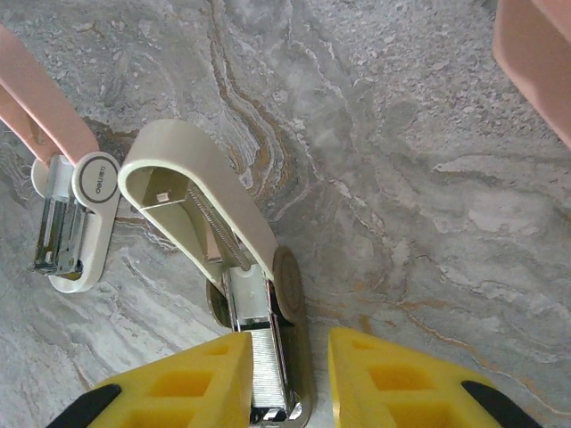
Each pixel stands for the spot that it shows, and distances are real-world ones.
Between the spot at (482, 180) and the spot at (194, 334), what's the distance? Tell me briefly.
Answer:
It's about 126mm.
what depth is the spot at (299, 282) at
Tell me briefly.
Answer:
131mm or so.
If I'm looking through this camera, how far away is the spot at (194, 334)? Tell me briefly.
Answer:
That's 145mm.
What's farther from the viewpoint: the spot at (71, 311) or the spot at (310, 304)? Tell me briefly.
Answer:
the spot at (71, 311)
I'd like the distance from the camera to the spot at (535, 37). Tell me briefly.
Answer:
Approximately 120mm.
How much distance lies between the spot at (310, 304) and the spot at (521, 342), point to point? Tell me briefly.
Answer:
70mm or so.
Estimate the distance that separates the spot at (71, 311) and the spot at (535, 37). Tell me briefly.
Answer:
About 224mm.
